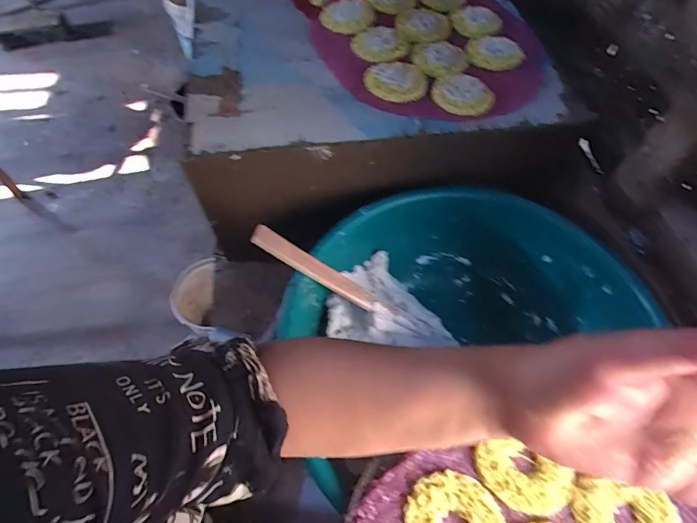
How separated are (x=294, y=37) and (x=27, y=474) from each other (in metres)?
0.668

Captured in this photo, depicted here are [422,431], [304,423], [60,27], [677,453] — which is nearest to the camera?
[677,453]

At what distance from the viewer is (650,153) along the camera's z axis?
50.7 cm

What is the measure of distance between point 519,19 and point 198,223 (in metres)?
1.331

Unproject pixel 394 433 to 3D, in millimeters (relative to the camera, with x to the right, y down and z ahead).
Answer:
(29, 108, 252)

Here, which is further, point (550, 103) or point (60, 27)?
point (60, 27)

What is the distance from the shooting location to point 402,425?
0.246 meters

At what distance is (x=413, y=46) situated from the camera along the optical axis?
1.903 feet

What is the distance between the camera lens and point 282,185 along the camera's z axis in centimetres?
54.3

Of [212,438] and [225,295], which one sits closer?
[212,438]

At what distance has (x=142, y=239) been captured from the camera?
5.352 ft

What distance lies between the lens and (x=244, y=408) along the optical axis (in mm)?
251

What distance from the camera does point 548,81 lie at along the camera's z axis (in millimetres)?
544

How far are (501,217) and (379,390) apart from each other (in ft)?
1.265

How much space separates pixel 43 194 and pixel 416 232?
1.723 m

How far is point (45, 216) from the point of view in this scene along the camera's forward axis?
1581mm

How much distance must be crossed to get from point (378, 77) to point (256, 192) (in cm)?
22.5

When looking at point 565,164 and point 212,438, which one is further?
point 565,164

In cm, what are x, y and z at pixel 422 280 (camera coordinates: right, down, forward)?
(12.0, 3.1, 64.6)

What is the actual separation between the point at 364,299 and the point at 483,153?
25.6cm

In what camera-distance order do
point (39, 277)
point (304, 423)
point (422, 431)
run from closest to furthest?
point (422, 431), point (304, 423), point (39, 277)

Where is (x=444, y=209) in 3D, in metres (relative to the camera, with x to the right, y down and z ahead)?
(0.135, -0.073, 0.564)

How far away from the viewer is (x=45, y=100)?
6.125ft
